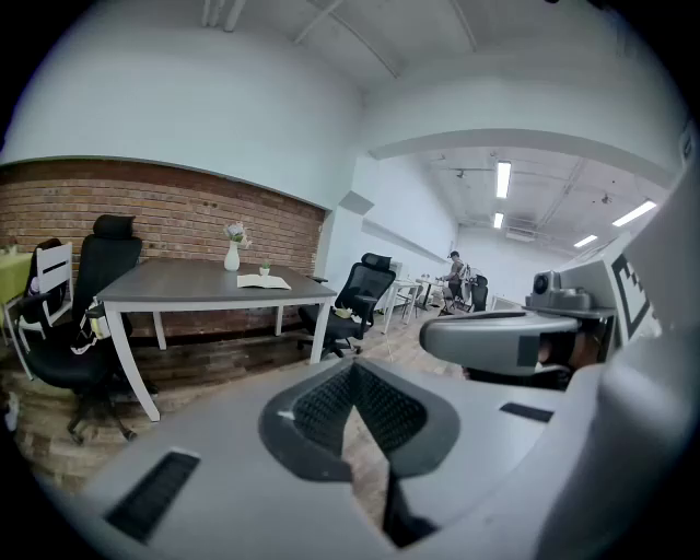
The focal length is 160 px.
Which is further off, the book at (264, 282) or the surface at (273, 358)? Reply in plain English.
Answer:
The farther one is the surface at (273, 358).
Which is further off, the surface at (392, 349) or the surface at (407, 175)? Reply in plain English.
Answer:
The farther one is the surface at (407, 175).
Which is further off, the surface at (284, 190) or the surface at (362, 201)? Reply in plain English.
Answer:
The farther one is the surface at (362, 201).
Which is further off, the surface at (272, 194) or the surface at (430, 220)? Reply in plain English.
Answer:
The farther one is the surface at (430, 220).
